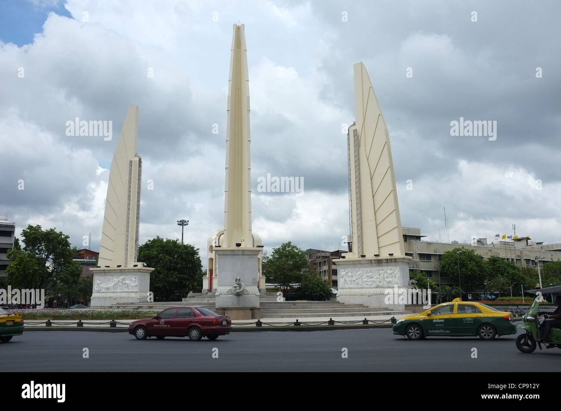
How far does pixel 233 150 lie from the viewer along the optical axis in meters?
29.7

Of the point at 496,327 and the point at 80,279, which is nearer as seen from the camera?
the point at 496,327

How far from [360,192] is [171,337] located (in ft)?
72.3

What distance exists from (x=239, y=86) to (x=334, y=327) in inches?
694

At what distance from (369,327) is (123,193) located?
26.4 metres

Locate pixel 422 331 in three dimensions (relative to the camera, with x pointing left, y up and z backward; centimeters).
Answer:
(-474, -421, -1531)

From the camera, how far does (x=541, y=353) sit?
11.5 meters

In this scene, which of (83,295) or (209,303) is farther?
(83,295)

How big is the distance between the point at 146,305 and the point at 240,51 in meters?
19.1

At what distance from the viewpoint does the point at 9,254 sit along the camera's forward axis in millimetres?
50062

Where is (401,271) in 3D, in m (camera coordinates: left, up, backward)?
(-8.45, -4.61, -32.09)

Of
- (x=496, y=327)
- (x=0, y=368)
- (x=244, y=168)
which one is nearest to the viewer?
(x=0, y=368)

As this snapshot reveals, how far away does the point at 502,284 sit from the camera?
6328 centimetres

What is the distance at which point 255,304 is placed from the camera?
26391mm

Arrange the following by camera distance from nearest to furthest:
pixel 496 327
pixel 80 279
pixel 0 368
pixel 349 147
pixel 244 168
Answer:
pixel 0 368 → pixel 496 327 → pixel 244 168 → pixel 349 147 → pixel 80 279

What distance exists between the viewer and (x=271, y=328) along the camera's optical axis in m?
20.5

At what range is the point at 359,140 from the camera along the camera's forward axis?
3641cm

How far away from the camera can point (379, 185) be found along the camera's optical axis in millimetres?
34562

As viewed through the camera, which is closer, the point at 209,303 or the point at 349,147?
the point at 209,303

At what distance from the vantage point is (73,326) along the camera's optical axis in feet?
73.7

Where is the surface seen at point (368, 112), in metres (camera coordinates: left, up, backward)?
(-6.88, 7.27, -36.03)

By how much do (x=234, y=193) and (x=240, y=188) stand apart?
20.0 inches

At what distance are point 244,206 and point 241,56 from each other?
10.4 meters
